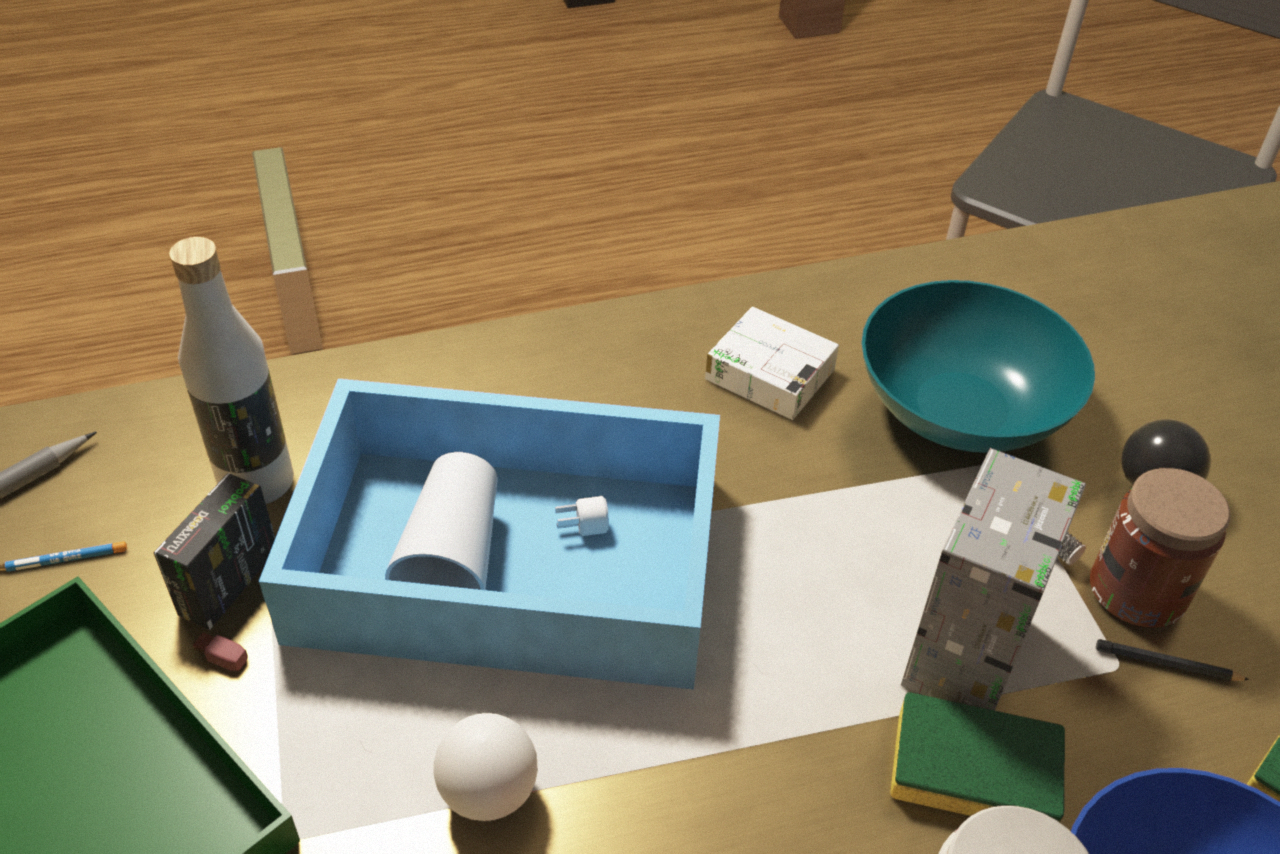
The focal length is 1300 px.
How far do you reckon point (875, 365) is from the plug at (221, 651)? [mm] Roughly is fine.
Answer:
573 mm
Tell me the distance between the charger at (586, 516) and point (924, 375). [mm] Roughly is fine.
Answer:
348 mm
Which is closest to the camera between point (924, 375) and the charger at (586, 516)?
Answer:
the charger at (586, 516)
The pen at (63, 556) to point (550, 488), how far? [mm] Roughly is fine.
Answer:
370 mm
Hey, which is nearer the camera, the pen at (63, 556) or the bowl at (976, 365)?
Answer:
the pen
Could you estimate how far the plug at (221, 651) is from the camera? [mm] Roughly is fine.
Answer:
914 mm
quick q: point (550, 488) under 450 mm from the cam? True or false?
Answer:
false
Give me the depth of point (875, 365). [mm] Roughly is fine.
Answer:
1110 mm
